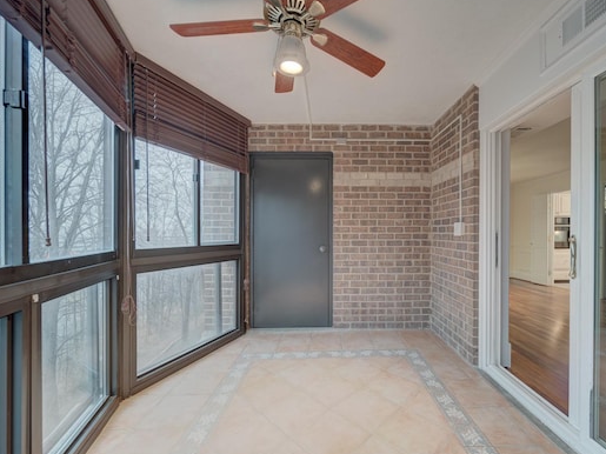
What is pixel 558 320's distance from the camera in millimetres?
3074

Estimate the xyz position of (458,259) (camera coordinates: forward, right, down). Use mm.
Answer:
(2462, 1539, 319)

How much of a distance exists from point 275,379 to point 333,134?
2644 mm

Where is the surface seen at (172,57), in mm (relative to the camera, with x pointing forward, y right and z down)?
(2164, -944, -1264)

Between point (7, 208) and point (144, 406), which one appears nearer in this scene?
point (7, 208)

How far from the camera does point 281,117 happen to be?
315 cm

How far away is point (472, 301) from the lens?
221 centimetres

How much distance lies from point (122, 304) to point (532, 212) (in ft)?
25.2

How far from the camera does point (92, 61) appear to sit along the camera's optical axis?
5.29 feet

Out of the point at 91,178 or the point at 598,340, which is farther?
the point at 91,178

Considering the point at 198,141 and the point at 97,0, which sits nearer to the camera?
the point at 97,0

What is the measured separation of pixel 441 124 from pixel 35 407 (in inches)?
146

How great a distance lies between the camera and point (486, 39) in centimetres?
172

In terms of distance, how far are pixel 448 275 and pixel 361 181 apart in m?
1.44

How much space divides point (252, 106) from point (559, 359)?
3778 millimetres

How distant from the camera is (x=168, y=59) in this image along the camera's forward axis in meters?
2.20

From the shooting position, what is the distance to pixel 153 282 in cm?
231

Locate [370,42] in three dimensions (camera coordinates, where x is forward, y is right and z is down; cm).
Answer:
(183, 48, -126)

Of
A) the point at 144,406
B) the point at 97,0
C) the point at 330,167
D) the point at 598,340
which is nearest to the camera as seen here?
the point at 598,340

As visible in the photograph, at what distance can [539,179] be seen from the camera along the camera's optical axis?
556 centimetres

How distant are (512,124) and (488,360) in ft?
6.42

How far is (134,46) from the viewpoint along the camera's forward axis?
6.85 feet

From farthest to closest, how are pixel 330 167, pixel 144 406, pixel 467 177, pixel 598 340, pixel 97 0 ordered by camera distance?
pixel 330 167 > pixel 467 177 > pixel 144 406 > pixel 97 0 > pixel 598 340
